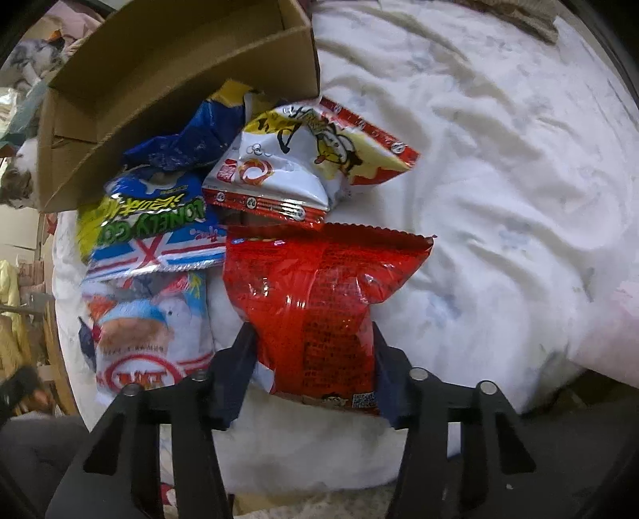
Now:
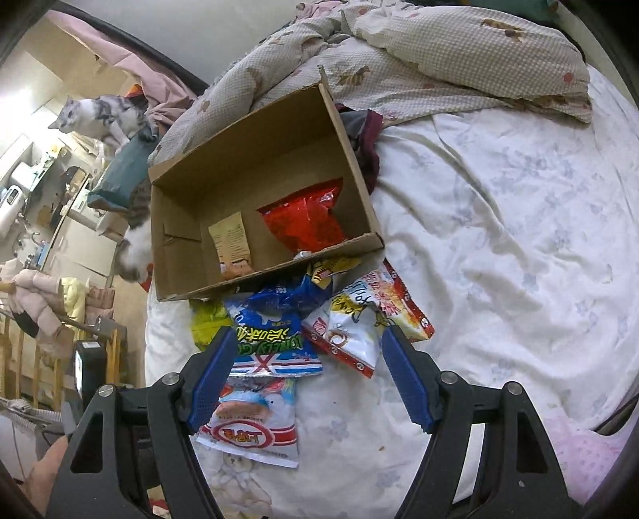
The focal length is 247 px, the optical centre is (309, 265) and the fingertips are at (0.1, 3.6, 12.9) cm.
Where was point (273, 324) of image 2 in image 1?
[162, 192]
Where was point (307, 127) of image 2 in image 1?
out of view
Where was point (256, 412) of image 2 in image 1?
[152, 334]
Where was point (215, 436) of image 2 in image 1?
[111, 387]
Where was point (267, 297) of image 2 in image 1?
[150, 147]
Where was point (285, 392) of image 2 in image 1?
[190, 295]
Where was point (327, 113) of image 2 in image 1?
out of view
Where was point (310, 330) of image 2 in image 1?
[215, 187]
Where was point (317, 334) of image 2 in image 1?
[224, 188]
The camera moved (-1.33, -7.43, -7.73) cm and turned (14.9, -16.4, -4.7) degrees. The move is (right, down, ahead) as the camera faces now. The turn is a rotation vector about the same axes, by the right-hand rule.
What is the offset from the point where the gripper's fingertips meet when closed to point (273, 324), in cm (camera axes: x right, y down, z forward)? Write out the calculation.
Match in image 1: (162, 192)
Lens distortion: too large to triangulate
Estimated depth: about 24.2 cm
Right of the camera: about -3.7 cm
Down from the camera: about 5.9 cm
Offset = (right, down, depth) - fingertips = (-3.7, 5.9, 24.2) - (0.1, 3.6, 12.9) = (-3.8, 2.3, 11.3) cm
Between the fingers? no
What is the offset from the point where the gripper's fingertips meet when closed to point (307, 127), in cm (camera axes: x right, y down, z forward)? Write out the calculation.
Match in image 1: out of view, so can't triangulate
Estimated depth: about 28.7 cm
Right of the camera: about -0.3 cm
Down from the camera: about -18.2 cm
Offset = (right, down, depth) - fingertips = (-0.3, -18.2, 28.7) - (0.1, 3.6, 12.9) = (-0.4, -21.8, 15.8) cm
Between the fingers? no
